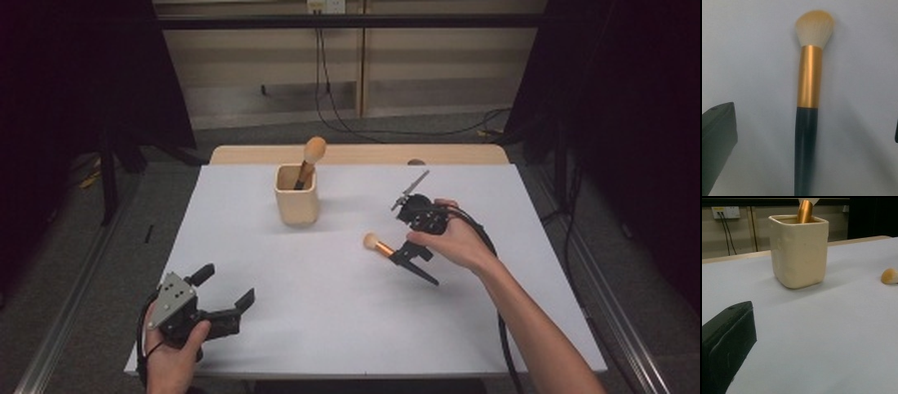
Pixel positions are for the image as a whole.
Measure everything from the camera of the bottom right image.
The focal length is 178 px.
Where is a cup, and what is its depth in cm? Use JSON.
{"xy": [798, 250], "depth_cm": 26.9}
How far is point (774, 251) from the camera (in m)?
0.301
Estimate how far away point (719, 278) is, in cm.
33.2
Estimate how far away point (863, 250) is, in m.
0.516
